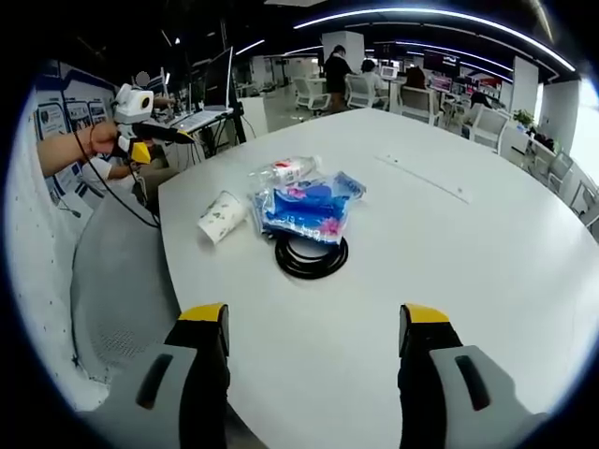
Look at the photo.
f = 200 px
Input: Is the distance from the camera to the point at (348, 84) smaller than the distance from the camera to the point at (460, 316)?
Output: no
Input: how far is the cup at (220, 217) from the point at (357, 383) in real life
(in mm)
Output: approximately 314 mm
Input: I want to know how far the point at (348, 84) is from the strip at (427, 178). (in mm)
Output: approximately 2995 mm
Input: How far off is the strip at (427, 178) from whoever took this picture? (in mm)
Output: approximately 434 mm
